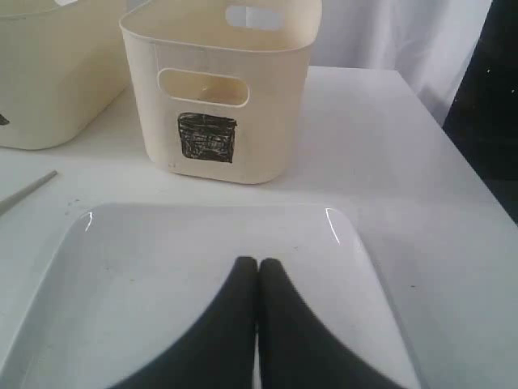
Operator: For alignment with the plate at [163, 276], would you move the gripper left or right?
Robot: Left, judging by the image.
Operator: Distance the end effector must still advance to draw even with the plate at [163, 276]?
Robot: 17.5 cm more.
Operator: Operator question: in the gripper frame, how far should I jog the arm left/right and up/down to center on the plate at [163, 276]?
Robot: Move the gripper 7.4 cm left and 11.5 cm down.
